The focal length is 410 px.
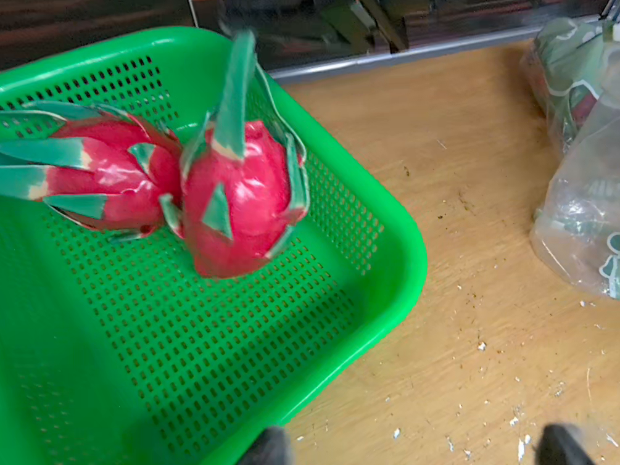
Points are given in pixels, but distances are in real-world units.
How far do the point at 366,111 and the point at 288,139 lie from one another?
20.6cm

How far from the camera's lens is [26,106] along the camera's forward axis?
1.340ft

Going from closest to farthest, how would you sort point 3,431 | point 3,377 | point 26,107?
point 3,431
point 3,377
point 26,107

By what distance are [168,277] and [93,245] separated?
7.6 centimetres

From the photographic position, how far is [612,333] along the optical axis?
0.35m

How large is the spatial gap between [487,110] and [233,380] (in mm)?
426

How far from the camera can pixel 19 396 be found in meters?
0.28

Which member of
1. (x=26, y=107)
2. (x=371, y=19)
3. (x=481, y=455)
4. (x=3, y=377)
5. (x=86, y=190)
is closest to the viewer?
(x=371, y=19)

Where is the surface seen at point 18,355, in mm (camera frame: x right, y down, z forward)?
(-172, 69, 307)

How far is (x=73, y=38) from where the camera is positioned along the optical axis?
0.49m

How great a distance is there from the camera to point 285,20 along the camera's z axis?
0.21 metres

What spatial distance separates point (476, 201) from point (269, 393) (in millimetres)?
278

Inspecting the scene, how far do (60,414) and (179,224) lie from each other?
0.434 feet

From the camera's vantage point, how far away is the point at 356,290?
37.8 cm

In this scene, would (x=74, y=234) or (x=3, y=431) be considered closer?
(x=3, y=431)

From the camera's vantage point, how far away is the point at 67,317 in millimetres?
389

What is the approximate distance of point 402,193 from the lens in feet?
1.47

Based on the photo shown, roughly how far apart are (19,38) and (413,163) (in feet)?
1.35

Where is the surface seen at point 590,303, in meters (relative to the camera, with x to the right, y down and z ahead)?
(0.277, 0.067, 0.365)

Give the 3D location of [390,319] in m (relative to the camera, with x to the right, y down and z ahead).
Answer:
(0.057, 0.055, 0.280)

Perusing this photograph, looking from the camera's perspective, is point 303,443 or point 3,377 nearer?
point 3,377

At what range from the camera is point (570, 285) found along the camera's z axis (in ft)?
1.23
